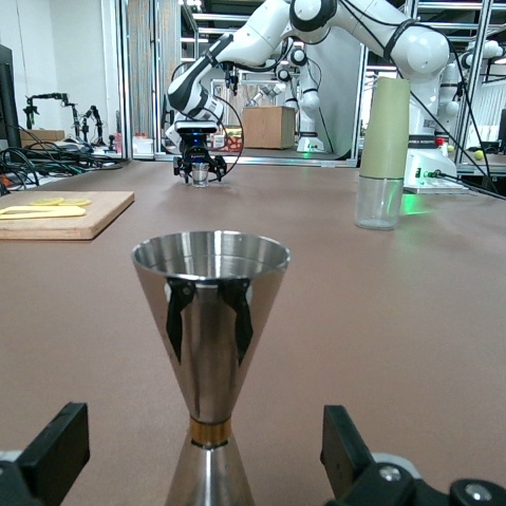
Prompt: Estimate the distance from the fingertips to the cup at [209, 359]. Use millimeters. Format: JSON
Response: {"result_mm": 54}

